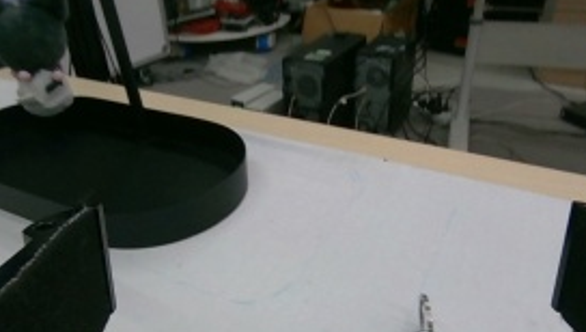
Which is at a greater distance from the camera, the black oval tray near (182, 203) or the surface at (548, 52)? the surface at (548, 52)
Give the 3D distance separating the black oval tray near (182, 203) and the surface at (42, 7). roughly 25.3 cm
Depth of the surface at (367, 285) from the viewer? roughly 28.6 cm
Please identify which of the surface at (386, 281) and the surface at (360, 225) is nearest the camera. the surface at (386, 281)
